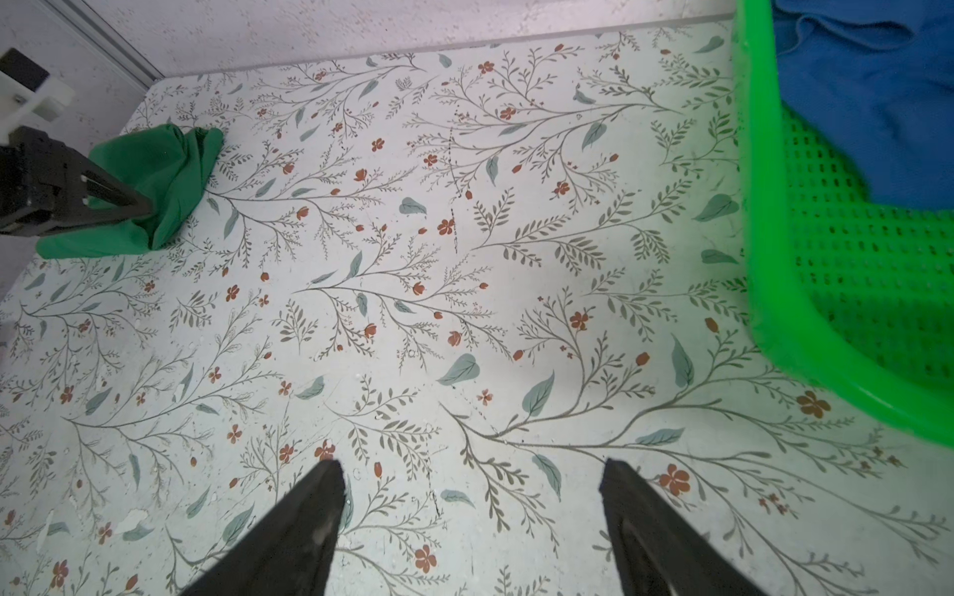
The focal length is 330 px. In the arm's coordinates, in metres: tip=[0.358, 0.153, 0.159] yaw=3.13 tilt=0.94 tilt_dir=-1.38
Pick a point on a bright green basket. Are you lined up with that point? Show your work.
Bright green basket: pixel (849, 261)
Where the gripper would land if it went straight down: (529, 467)
Offset right in the image ≈ 0.211 m
Offset up in the image ≈ 0.107 m
Image right, in the arm's axes = (cos(yaw), sin(yaw)) = (cos(3.13), sin(3.13)) = (-1.000, 0.012)
Image up, in the arm's axes = (-sin(yaw), cos(yaw)) = (-0.012, -1.000)
Move = offset right × image right + offset up × image up = 0.211 × (-1.000, 0.012) + 0.107 × (-0.012, -1.000) = (-0.212, -0.104) m
New position = tip + move = (0.358, 0.153) + (-0.212, -0.104) = (0.146, 0.049) m
Length of the move = √((-0.212)² + (-0.104)²) = 0.236 m
Lined up (within 0.02 m)? 0.236 ≥ 0.02, so no
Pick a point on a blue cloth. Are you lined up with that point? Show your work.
Blue cloth: pixel (866, 54)
Where the gripper would land if it went straight down: (529, 467)
Offset right in the image ≈ 0.257 m
Offset up in the image ≈ 0.240 m
Image right, in the arm's axes = (cos(yaw), sin(yaw)) = (cos(3.13), sin(3.13)) = (-1.000, 0.012)
Image up, in the arm's axes = (-sin(yaw), cos(yaw)) = (-0.012, -1.000)
Move = offset right × image right + offset up × image up = 0.257 × (-1.000, 0.012) + 0.240 × (-0.012, -1.000) = (-0.260, -0.237) m
New position = tip + move = (0.358, 0.153) + (-0.260, -0.237) = (0.098, -0.084) m
Length of the move = √((-0.260)² + (-0.237)²) = 0.352 m
Lined up (within 0.02 m)? 0.352 ≥ 0.02, so no
